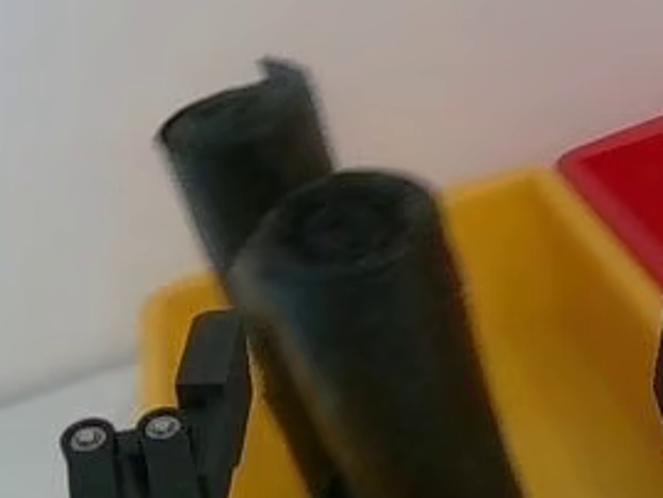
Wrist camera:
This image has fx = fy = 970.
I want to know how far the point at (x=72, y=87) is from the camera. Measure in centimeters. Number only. 45.0
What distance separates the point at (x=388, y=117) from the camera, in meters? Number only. 0.478
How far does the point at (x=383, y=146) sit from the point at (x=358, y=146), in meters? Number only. 0.012
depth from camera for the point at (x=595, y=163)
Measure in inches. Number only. 17.5
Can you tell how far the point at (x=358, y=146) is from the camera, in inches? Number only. 19.0
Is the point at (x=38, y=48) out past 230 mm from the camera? yes
